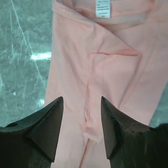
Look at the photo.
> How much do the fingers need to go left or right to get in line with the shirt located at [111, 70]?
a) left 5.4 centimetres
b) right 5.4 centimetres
b
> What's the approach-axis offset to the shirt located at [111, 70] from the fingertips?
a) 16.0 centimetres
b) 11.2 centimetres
b
